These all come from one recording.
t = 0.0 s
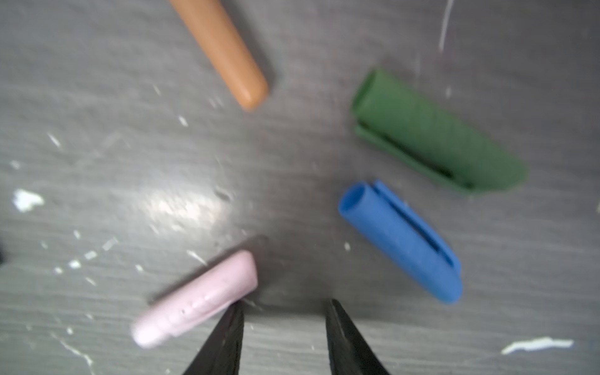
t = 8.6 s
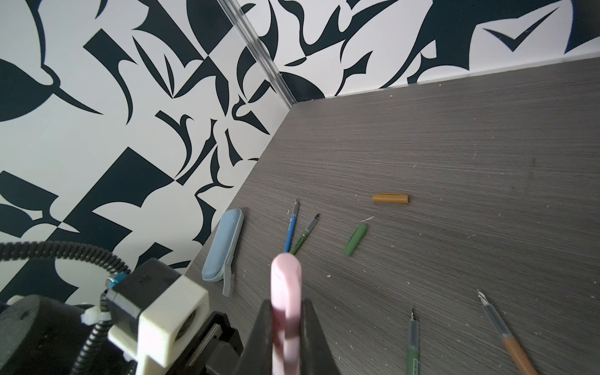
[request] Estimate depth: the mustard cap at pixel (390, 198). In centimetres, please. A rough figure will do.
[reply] 38 centimeters
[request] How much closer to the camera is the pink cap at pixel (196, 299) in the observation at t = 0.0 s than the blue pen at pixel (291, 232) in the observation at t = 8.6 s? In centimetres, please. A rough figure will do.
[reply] 37 centimeters
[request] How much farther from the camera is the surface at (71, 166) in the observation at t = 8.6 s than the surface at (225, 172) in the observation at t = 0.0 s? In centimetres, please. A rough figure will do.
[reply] 36 centimeters
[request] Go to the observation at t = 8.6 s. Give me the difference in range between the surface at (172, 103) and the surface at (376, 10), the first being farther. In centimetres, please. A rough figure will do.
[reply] 9 centimeters
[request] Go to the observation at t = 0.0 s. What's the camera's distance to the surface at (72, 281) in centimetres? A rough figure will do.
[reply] 8 centimeters
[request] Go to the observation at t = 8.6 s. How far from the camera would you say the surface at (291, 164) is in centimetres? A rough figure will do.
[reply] 60 centimeters
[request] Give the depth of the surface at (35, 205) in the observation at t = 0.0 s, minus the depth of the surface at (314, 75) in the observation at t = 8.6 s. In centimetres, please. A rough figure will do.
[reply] -61 centimeters
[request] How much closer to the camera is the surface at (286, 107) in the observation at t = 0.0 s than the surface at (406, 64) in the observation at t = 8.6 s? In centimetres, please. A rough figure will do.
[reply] 45 centimeters
